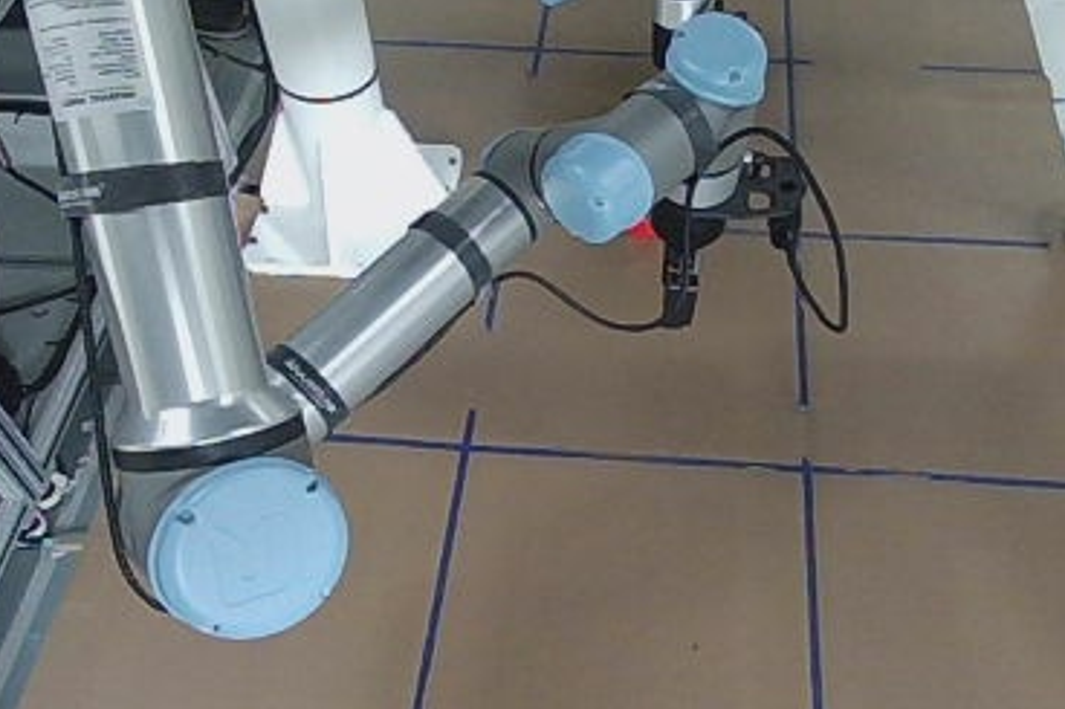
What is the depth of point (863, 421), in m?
1.28
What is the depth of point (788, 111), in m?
1.63
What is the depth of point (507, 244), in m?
0.88
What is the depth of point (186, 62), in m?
0.60
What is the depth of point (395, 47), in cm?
171.2
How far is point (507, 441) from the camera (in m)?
1.26
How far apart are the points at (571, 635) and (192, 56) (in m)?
0.68
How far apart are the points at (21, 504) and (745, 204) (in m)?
1.73
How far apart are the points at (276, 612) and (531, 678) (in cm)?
46.3
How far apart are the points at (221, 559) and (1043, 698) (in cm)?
82.8
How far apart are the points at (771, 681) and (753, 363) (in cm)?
43.4
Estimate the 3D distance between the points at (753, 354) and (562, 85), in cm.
61.2
